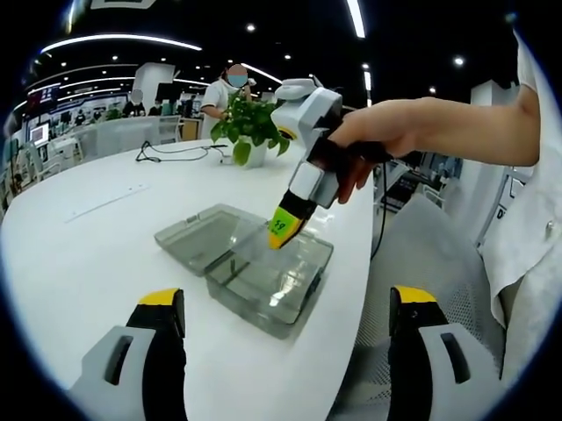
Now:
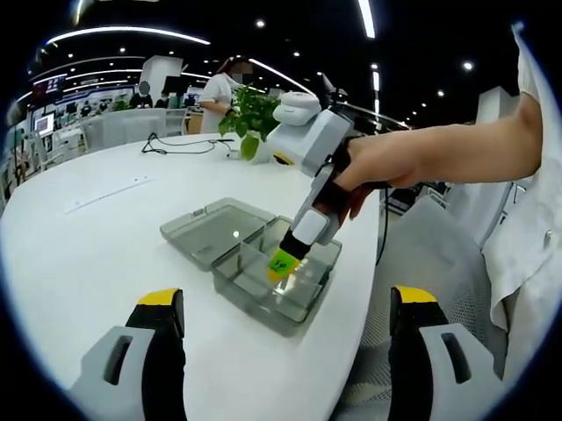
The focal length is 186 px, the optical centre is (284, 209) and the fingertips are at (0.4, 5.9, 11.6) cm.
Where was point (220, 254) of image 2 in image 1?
[213, 260]
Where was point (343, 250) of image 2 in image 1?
[335, 252]
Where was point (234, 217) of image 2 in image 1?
[227, 223]
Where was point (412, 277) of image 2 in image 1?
[409, 278]
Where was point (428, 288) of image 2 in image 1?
[426, 288]
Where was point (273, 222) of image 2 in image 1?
[265, 225]
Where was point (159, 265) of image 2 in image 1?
[153, 271]
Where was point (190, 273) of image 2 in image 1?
[184, 278]
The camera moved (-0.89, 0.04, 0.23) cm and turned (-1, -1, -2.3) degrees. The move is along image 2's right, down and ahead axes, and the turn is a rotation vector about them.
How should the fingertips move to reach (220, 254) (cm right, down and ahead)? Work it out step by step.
In image 1: (213, 260)
Lens distortion: small
Without the rotation = (213, 260) rotated by (1, 1, 2.3) degrees = (215, 253)
Disparity in x = 215 - 220 = -5 px, too small to triangulate
Depth: about 22.2 cm
Right of the camera: about -8.2 cm
Down from the camera: about 5.8 cm
From the fingertips = (right, down, depth) - fingertips = (-8.2, 5.8, 22.2) - (0.4, 5.9, 11.6) = (-8.6, -0.1, 10.6) cm
Between the fingers? no
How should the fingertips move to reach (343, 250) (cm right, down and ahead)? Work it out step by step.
In image 1: (335, 252)
Lens distortion: small
Without the rotation = (335, 252) rotated by (1, 1, 2.3) degrees = (337, 251)
Disparity in x = 337 - 343 = -6 px, too small to triangulate
Depth: about 33.9 cm
Right of the camera: about 11.4 cm
Down from the camera: about 7.9 cm
From the fingertips = (right, down, depth) - fingertips = (11.4, 7.9, 33.9) - (0.4, 5.9, 11.6) = (11.0, 2.0, 22.3) cm
Between the fingers? no
